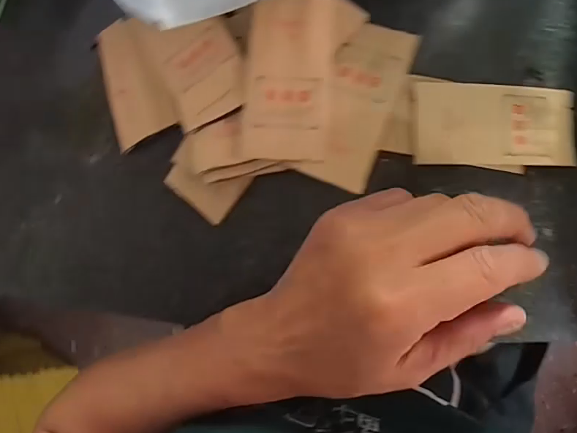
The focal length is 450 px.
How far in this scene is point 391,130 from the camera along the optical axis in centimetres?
26.8

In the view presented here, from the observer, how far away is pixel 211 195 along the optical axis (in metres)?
0.293

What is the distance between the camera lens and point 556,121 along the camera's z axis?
24.7 cm

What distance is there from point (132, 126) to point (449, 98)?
221mm

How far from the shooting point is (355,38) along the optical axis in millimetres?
272

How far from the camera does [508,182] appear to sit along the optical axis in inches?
10.37

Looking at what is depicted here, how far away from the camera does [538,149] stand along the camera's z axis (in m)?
0.250

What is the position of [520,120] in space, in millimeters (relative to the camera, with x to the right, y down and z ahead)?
(146, -62, 254)

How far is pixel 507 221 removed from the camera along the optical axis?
0.178m

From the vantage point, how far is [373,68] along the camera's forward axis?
26.9cm

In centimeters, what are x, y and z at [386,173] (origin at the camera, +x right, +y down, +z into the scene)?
(6.3, -2.8, 28.3)

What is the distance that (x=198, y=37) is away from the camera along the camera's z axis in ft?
0.944

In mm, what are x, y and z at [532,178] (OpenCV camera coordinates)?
(156, -25, 259)
